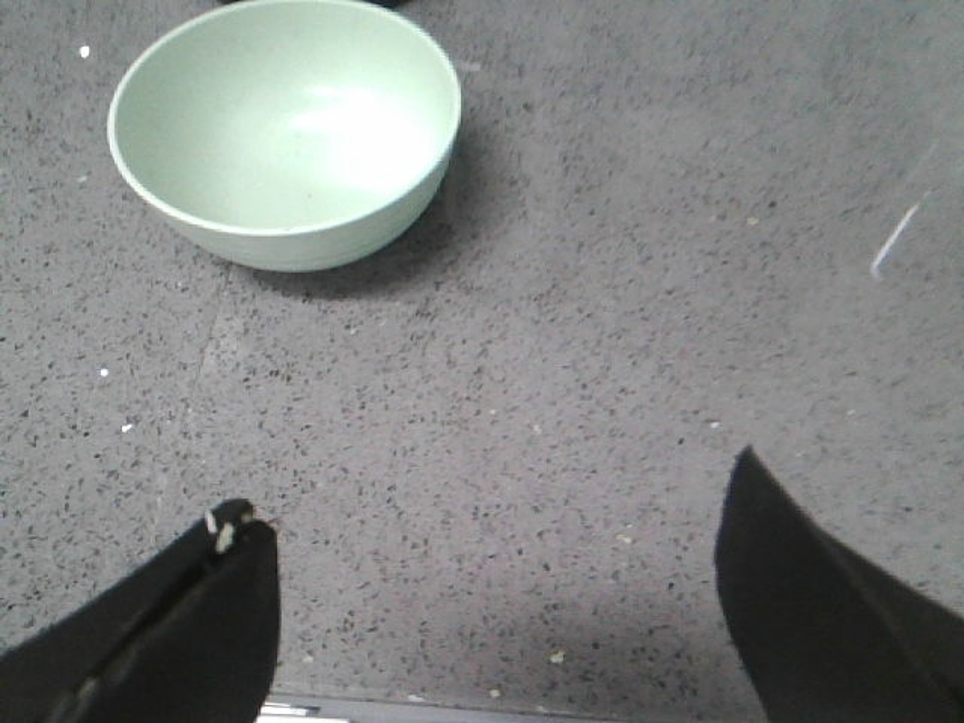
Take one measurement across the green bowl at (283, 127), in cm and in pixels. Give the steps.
Real size ≈ 12.7 cm
Opposite edges: (107, 136), (457, 136)
Size in pixels = 457 − 107 = 350 px
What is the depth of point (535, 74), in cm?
37.2
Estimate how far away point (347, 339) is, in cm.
29.0
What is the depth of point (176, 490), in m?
0.26
